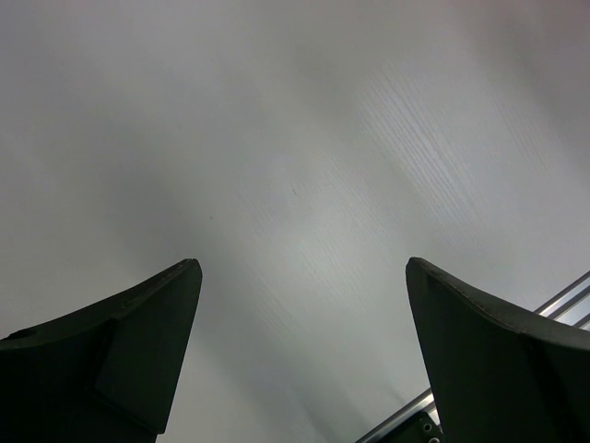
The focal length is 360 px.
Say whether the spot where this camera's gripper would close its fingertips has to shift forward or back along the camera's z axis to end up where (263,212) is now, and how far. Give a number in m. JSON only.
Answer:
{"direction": "forward", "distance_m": 0.209}

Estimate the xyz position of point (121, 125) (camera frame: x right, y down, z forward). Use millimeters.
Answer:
(-166, -90, 331)

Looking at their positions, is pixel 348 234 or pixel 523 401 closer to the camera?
pixel 523 401

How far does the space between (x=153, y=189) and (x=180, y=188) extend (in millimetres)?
25

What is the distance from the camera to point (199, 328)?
1.209 feet

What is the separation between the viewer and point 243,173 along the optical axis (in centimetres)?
35.0

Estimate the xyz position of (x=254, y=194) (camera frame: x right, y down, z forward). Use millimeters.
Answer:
(-44, -27, 355)

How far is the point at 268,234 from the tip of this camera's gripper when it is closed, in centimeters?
21.5

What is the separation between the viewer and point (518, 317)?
0.277 ft

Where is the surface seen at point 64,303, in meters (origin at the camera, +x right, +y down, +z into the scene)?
(-0.231, 0.080, 0.350)

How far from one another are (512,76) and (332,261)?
26.5 centimetres

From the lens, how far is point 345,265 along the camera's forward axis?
376 millimetres

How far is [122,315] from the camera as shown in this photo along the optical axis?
8.8 centimetres

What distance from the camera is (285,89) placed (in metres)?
0.34

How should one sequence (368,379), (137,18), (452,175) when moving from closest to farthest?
(137,18), (452,175), (368,379)

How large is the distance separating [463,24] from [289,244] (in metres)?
0.28

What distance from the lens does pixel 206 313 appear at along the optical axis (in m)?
0.37

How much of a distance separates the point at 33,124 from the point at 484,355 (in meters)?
0.39

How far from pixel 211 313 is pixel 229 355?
0.165 ft

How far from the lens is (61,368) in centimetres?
6.5

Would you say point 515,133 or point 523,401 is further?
point 515,133

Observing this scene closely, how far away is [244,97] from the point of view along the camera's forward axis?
0.34 metres

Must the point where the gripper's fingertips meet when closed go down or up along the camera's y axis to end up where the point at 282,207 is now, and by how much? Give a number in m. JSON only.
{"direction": "up", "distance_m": 0.034}

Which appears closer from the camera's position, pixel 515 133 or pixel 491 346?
pixel 491 346

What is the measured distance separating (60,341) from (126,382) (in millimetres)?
28

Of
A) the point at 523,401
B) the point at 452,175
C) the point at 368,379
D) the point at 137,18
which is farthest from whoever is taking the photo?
the point at 368,379

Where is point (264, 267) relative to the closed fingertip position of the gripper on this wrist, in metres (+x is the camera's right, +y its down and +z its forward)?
(-0.037, 0.027, 0.217)
